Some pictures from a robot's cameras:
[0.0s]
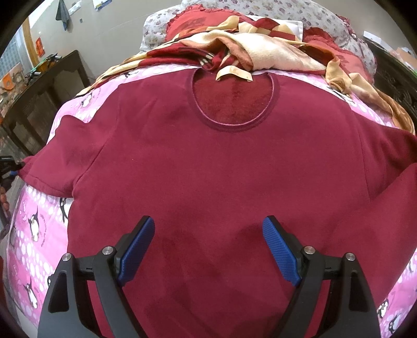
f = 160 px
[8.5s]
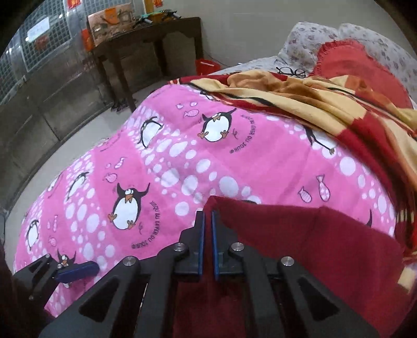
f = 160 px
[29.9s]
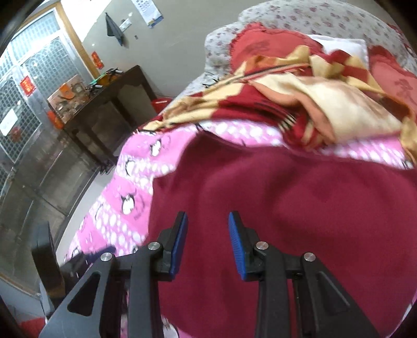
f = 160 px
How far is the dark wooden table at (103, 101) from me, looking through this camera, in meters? 1.124 m
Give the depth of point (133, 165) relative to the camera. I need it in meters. 0.367 m
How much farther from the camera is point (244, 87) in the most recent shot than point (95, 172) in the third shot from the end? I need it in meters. 0.125 m
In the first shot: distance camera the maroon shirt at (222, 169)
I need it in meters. 0.141 m
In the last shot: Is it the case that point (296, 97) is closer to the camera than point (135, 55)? yes
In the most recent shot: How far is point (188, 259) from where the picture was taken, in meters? 0.181 m
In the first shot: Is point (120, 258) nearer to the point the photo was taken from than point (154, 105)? yes
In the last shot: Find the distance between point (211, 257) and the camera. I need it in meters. 0.171 m
